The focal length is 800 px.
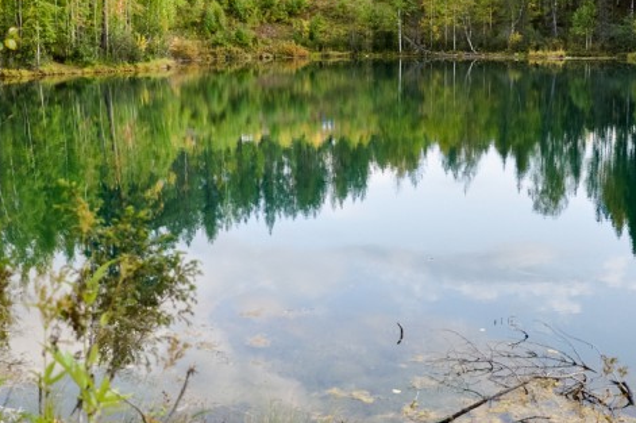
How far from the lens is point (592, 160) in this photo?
71.0ft

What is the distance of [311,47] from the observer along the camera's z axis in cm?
7667

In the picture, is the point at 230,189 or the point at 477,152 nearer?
the point at 230,189

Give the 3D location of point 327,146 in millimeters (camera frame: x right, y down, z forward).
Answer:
(285, -1919, 23842)

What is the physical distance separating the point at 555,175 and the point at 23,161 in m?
12.8

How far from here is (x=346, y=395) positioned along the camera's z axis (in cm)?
700

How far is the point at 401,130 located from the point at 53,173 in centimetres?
1336

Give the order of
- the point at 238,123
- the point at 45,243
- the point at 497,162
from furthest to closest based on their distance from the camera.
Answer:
the point at 238,123
the point at 497,162
the point at 45,243

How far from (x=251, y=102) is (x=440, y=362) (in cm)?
2815

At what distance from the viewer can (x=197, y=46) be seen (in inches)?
2686

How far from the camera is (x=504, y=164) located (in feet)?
71.4

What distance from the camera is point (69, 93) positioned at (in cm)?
3497

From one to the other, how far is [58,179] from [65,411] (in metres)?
11.3

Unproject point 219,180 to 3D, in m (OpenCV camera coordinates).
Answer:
(-2.24, -0.70, 18.36)

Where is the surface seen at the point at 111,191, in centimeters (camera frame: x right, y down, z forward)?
(-409, -40, 1599)

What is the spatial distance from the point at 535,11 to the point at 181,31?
31.5 metres

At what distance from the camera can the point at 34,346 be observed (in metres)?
7.54

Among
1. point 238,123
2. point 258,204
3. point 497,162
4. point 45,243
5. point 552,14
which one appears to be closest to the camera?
point 45,243

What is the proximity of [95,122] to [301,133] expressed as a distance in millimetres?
6577

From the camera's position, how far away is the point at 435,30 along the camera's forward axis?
7318cm

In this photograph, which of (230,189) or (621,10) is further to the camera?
(621,10)

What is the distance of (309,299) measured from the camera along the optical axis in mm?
10002

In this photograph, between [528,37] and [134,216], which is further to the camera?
[528,37]
